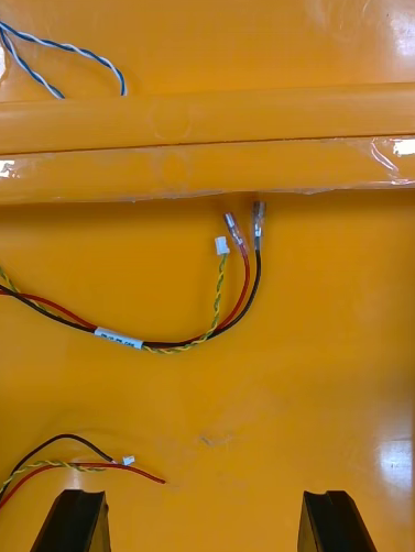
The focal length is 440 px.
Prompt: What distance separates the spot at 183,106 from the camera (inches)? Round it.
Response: About 5 in.

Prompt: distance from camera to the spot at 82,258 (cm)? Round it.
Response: I'd say 21 cm.

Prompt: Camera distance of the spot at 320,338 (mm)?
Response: Estimated at 221 mm.

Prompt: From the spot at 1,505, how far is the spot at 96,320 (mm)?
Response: It's about 126 mm.

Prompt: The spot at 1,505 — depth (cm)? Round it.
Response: That's 24 cm.

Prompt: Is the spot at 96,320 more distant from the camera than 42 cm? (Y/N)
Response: N

